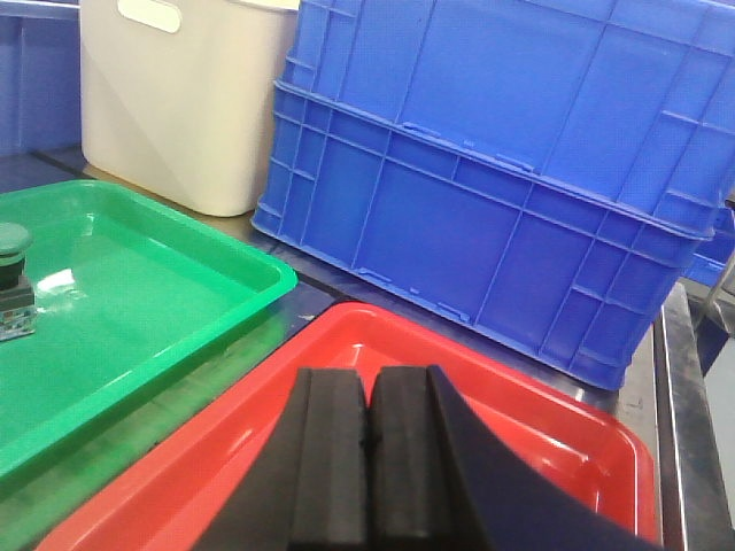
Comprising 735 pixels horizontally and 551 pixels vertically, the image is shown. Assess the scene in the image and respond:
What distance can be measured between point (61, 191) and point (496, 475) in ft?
1.828

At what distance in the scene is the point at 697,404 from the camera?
492 mm

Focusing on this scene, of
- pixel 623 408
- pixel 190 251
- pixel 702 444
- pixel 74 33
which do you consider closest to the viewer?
pixel 702 444

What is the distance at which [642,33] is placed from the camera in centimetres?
41.9

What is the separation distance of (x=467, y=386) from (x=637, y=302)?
0.162 m

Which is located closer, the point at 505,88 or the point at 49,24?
the point at 505,88

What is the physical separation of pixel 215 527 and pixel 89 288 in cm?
43.6

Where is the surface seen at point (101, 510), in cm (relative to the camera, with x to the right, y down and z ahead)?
(-12.1, 11.4, 25.8)

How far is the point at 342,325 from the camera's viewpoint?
454mm

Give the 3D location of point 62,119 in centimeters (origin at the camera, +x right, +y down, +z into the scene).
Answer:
(-36.2, -16.5, 67.3)

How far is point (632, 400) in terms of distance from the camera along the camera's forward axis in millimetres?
504

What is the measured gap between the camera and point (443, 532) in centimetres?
7.0

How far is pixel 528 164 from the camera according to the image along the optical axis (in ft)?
1.574

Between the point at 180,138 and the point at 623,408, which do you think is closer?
the point at 623,408

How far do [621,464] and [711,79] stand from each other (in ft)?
0.918

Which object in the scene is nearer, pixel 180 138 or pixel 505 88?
pixel 505 88

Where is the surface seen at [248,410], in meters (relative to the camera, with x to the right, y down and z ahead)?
(-0.073, 0.092, 0.345)

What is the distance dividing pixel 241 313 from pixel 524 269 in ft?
0.818

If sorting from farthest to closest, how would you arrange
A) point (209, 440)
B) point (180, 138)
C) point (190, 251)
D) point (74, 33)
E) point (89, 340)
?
point (74, 33)
point (180, 138)
point (190, 251)
point (89, 340)
point (209, 440)

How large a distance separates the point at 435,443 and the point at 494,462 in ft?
0.043

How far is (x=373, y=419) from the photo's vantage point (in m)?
0.098

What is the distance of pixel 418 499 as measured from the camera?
76mm

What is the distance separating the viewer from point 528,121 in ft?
1.543
